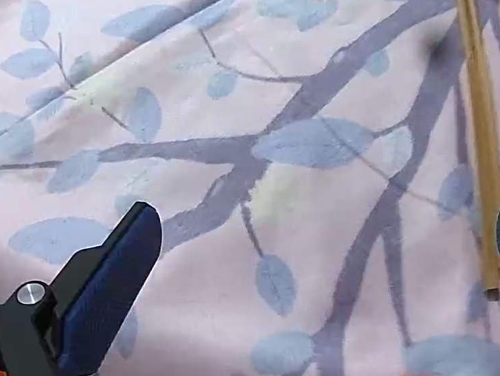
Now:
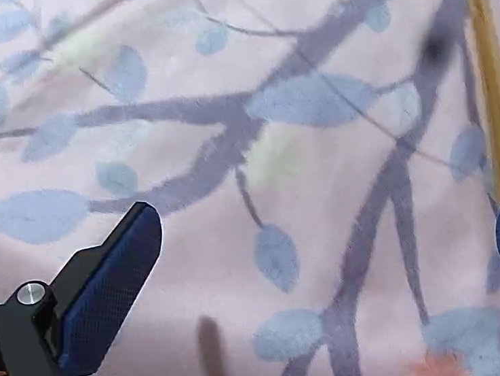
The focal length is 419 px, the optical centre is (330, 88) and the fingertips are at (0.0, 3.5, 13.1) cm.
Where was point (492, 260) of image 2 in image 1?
[474, 292]
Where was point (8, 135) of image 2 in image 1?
[34, 166]
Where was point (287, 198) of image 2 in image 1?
[287, 232]
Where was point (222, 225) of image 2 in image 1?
[227, 254]
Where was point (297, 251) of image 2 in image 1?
[294, 279]
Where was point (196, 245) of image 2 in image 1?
[203, 271]
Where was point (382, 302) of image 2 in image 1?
[370, 326]
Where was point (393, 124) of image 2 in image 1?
[386, 165]
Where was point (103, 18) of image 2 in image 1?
[122, 59]
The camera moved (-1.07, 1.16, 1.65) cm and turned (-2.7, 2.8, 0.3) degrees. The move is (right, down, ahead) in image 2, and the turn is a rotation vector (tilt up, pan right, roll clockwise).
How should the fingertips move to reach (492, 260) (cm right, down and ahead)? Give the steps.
Match in image 1: (474, 292)
Lens distortion: significant, but it mostly cancels in the depth
Corrected for the turn = (474, 292) rotated by (2.7, -2.8, -0.3) degrees = (450, 265)
Disparity in x = 450 - 492 = -42 px
Pixels from centre = 450 - 330 = 120 px
Depth = (focal length × move right - pixels from centre × move ahead) / disparity = (419 × (-1.07) - 120 × 1.65) / (-42) = (-448.33 - 198) / (-42) = -646.33 / (-42) = 15.4 cm
Right of the camera ≈ 6.7 cm
Down from the camera ≈ 7.2 cm
From the fingertips = (right, down, depth) - fingertips = (6.7, 7.2, 15.4) - (0.0, 3.5, 13.1) = (6.7, 3.7, 2.3) cm
Would closing now pinch that exact spot? no
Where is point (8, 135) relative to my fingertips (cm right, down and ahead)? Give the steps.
Match in image 1: (34, 166)
Lens distortion: too large to triangulate
Estimated depth ≈ 15.5 cm
Right of the camera ≈ -15.3 cm
Down from the camera ≈ 2.3 cm
From the fingertips = (right, down, depth) - fingertips = (-15.3, 2.3, 15.5) - (0.0, 3.5, 13.1) = (-15.3, -1.2, 2.4) cm
Would closing now pinch that exact spot? no
